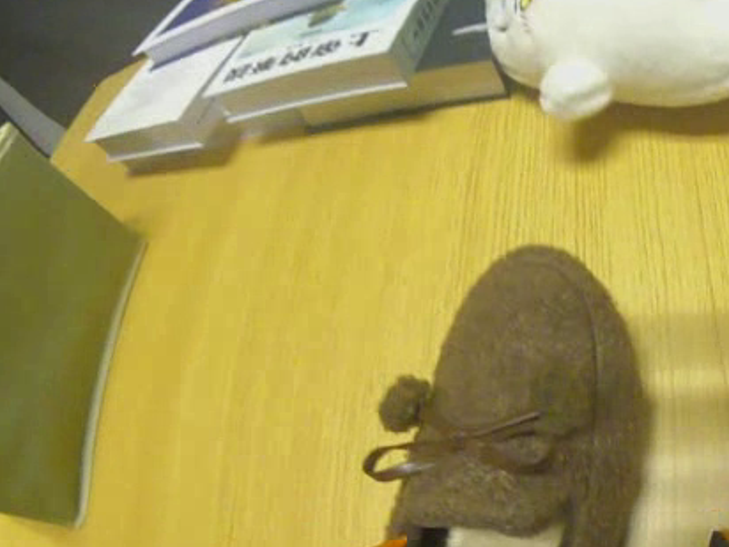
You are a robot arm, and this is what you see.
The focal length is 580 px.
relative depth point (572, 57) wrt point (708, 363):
0.053 m
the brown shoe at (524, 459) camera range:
0.159 m
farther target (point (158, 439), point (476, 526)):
point (158, 439)
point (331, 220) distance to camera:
0.373 m
